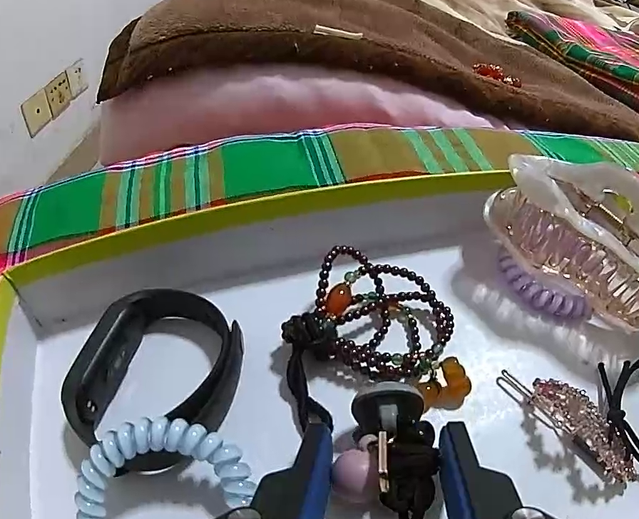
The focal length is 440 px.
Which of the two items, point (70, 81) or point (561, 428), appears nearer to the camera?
point (561, 428)

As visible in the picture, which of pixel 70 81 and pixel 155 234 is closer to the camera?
pixel 155 234

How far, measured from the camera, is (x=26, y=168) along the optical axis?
0.862 meters

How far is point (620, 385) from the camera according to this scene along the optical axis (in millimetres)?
131

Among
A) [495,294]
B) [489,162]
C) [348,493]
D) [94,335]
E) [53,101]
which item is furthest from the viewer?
[53,101]

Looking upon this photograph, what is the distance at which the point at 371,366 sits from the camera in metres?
0.138

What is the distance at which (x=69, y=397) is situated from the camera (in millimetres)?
117

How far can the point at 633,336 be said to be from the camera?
151 millimetres

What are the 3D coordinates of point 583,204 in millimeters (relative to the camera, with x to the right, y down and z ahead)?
(105, -26, 155)

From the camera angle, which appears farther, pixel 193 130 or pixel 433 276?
pixel 193 130

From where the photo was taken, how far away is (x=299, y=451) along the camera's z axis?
103 millimetres

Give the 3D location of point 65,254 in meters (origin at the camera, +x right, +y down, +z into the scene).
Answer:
(-0.094, -0.005, 0.143)

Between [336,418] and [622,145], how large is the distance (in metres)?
0.301

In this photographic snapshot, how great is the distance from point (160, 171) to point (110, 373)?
0.400 ft

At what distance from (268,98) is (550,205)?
0.249 meters

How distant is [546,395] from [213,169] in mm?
183

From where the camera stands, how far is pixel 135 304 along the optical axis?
14.5 cm

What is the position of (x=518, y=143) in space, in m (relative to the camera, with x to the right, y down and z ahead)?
(0.120, -0.076, 0.247)

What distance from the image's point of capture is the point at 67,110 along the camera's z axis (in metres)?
0.965

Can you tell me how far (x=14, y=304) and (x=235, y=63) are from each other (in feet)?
0.860

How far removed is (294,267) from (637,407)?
0.147 meters

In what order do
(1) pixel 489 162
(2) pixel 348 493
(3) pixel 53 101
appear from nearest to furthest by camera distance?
(2) pixel 348 493
(1) pixel 489 162
(3) pixel 53 101

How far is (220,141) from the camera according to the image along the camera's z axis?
0.773 feet
